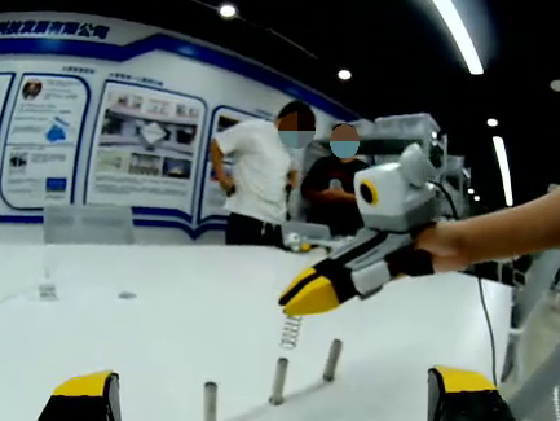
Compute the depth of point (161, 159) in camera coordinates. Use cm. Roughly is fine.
Approx. 211 cm.
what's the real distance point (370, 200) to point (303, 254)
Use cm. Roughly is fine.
Approx. 107 cm.
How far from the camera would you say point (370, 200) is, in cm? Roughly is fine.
Approx. 26 cm.
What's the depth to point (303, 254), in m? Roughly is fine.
Approx. 1.31 m.
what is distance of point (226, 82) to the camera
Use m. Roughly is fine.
Approx. 2.44 m.
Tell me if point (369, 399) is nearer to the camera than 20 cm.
No.
